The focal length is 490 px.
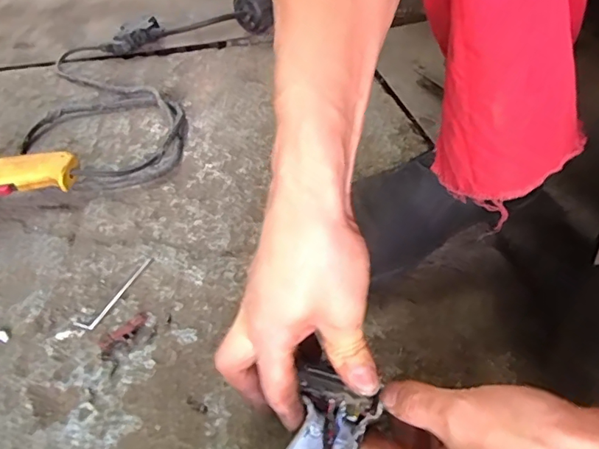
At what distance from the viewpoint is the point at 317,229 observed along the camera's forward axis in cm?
26.9

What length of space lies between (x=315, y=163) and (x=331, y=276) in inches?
2.47

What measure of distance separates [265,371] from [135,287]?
203 millimetres

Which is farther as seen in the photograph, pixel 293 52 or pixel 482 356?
pixel 482 356

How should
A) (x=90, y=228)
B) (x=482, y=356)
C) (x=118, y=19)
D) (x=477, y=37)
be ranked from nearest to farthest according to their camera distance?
1. (x=477, y=37)
2. (x=482, y=356)
3. (x=90, y=228)
4. (x=118, y=19)

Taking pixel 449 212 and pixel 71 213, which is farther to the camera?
pixel 71 213

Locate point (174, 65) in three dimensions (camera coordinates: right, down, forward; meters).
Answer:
(-0.200, -0.254, 0.789)

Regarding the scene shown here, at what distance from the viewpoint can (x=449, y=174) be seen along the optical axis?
0.344m

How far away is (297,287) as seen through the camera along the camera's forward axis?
10.70 inches

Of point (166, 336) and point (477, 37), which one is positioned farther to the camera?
point (166, 336)

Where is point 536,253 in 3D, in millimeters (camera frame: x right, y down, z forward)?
(219, 27, 445)

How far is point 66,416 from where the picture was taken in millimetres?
367

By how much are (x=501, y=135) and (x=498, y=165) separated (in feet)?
0.070

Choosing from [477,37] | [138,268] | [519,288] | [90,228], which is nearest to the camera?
[477,37]

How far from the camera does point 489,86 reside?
26.8cm

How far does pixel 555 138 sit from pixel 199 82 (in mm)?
560

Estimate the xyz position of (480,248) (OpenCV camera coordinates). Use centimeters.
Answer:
(17.5, 2.3, 46.6)

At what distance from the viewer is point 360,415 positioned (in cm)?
31.9

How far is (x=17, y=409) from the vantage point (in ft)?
1.225

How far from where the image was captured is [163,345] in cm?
40.6

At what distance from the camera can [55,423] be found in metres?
0.364

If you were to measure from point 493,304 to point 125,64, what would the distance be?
68.4 cm

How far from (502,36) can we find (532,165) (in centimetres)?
9.2
